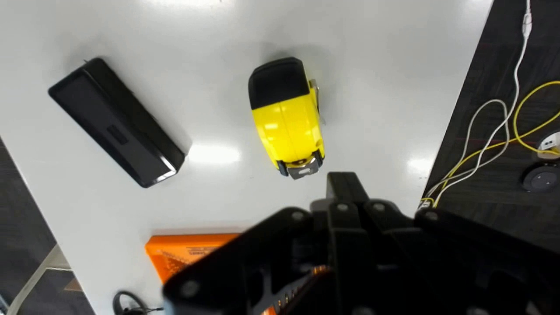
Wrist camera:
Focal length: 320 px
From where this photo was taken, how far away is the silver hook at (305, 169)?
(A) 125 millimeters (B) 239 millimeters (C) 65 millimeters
B
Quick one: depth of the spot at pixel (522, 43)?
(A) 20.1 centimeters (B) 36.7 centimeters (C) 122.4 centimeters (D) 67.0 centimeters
C
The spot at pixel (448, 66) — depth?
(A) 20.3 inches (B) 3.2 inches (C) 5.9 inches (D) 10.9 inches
D
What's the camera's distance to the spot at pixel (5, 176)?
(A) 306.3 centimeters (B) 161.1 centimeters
B
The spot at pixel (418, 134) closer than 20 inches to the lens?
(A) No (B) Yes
B
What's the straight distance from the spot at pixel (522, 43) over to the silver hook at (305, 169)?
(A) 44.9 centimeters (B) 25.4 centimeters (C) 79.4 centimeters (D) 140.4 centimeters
D
